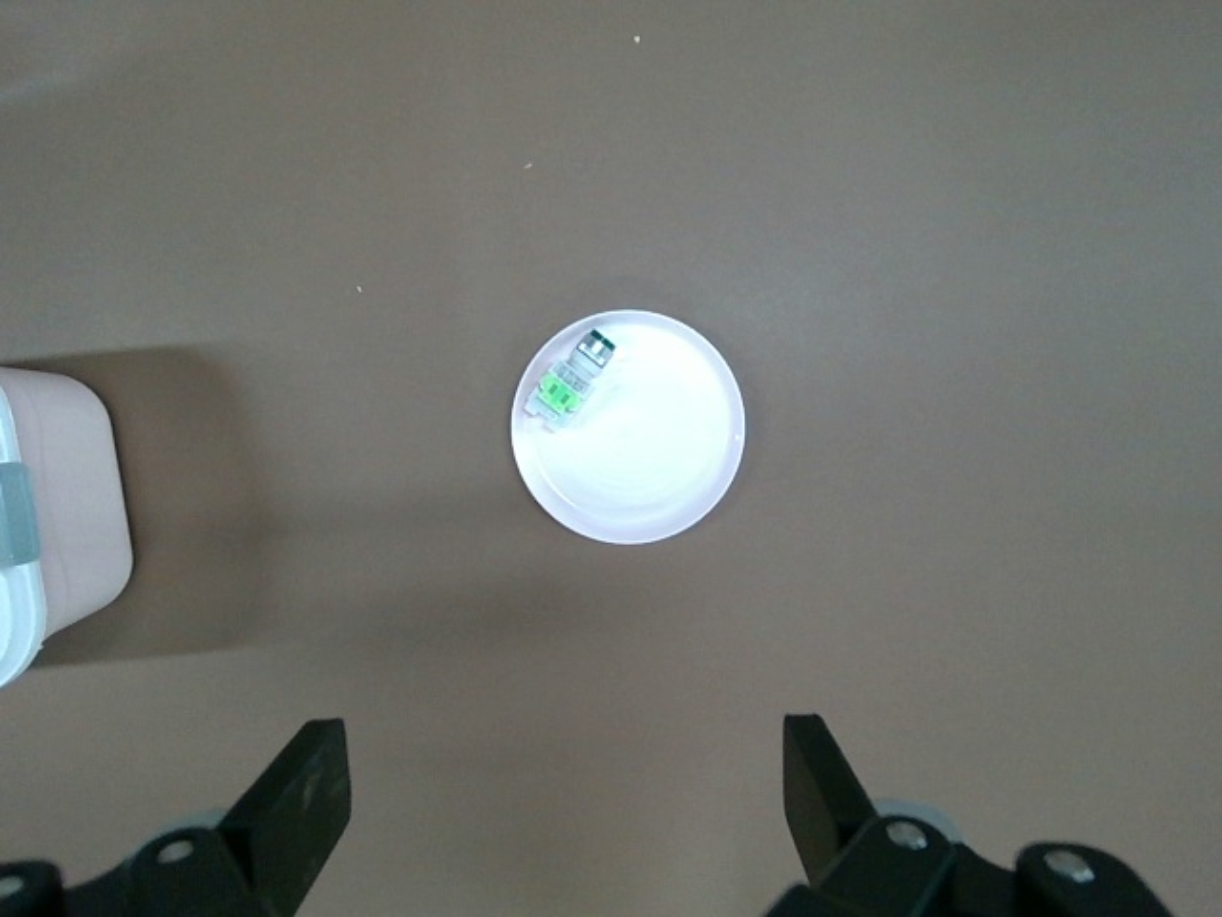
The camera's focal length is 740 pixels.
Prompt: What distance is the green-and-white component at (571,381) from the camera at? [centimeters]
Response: 56.8 centimeters

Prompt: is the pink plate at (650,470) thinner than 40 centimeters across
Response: Yep

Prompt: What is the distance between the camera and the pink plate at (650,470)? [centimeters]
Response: 59.9 centimeters

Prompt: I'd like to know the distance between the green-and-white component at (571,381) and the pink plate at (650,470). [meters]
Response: 0.098 meters

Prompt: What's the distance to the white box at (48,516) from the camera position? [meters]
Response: 0.498 meters

